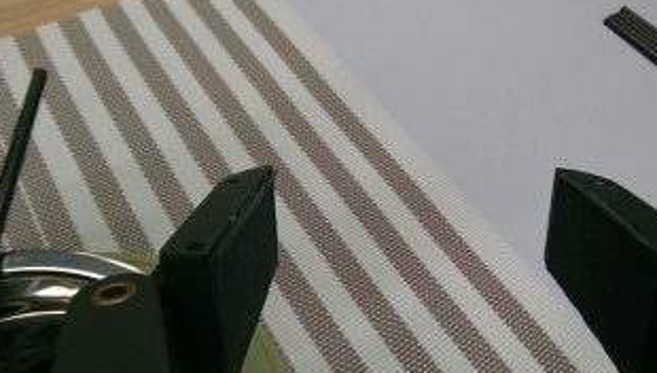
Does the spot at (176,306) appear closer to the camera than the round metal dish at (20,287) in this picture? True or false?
true

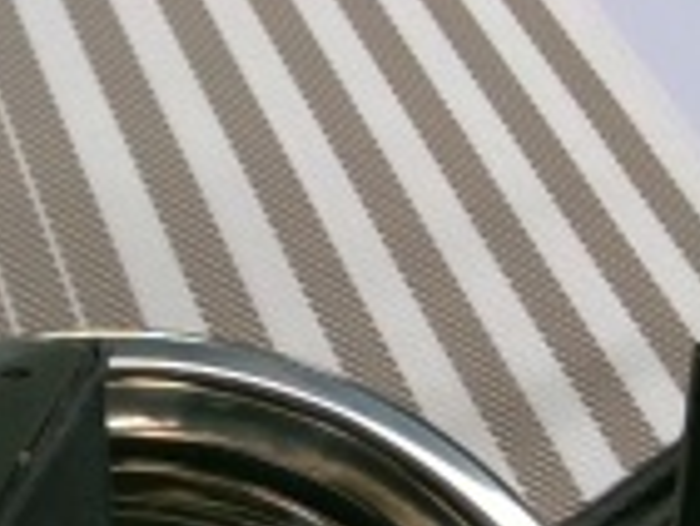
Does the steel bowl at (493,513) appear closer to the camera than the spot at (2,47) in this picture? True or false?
true

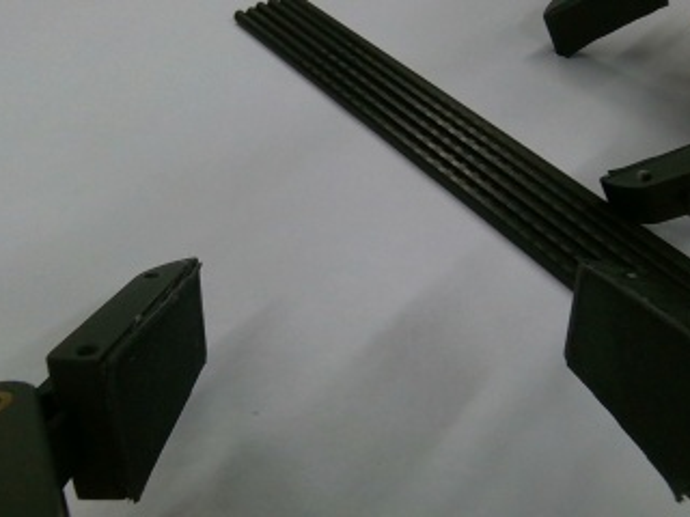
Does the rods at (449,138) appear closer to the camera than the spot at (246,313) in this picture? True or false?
false

